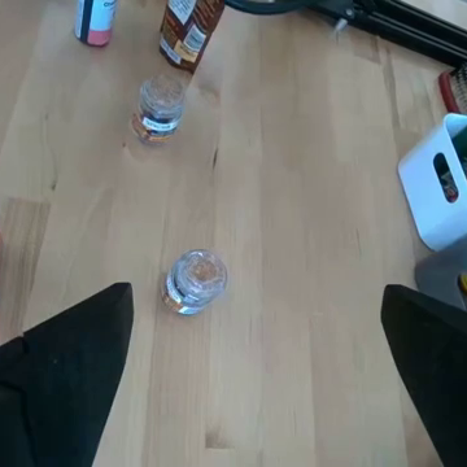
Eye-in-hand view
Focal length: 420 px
[INFO] length estimate for the small spice jar @ (156, 118): 61 millimetres
[INFO] gripper opening for the small spice jar @ (156, 118): 36 millimetres
[INFO] camera depth of the small spice jar @ (156, 118): 362 millimetres
[INFO] the brown packet @ (188, 40) distance to camera: 415 millimetres
